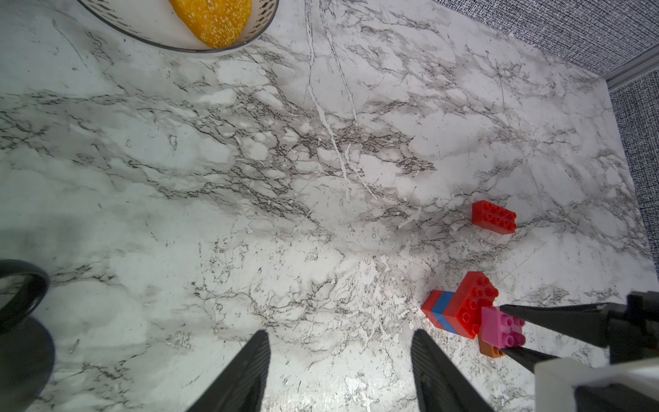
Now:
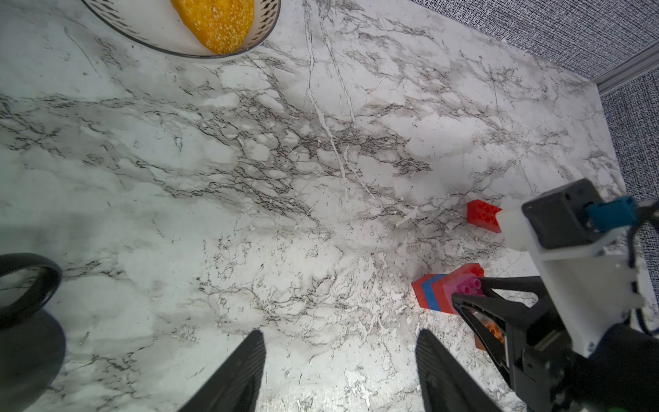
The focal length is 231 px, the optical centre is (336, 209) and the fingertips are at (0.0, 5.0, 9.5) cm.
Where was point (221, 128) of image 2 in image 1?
[217, 126]
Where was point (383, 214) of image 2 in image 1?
[386, 215]
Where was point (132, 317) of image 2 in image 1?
[124, 323]
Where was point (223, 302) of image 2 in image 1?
[219, 308]
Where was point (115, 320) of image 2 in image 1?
[107, 327]
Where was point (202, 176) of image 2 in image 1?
[197, 176]
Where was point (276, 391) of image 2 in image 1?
[274, 400]
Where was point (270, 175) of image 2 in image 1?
[268, 175]
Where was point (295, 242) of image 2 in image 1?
[294, 244]
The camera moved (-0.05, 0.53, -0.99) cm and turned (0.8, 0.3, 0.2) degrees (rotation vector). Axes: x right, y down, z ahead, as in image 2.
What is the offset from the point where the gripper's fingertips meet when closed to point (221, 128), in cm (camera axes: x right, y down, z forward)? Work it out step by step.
In image 1: (217, 126)
Lens distortion: small
With the camera's turn undone = (217, 126) rotated by (-0.8, -0.3, -0.2) degrees = (216, 130)
Shift in x = 216 - 221 = -5 px, too small to triangulate
Estimated depth: about 26.4 cm
Right of the camera: about -13.2 cm
Down from the camera: about -8.7 cm
From the fingertips = (right, down, depth) - fingertips = (-13.2, -8.7, 26.4) - (0.0, 5.0, 9.5) = (-13.2, -13.7, 16.9) cm
Between the fingers? no
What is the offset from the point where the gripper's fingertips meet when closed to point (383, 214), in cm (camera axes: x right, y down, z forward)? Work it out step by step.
In image 1: (386, 215)
Lens distortion: small
With the camera's turn undone = (386, 215) rotated by (-0.8, -0.3, -0.2) degrees = (385, 218)
Shift in y = 218 - 214 = 4 px, too small to triangulate
Estimated depth: about 30.8 cm
Right of the camera: about 6.3 cm
Down from the camera: about 0.5 cm
From the fingertips = (right, down, depth) - fingertips = (6.3, 0.5, 30.8) - (0.0, 5.0, 9.5) = (6.3, -4.5, 21.3) cm
Between the fingers? no
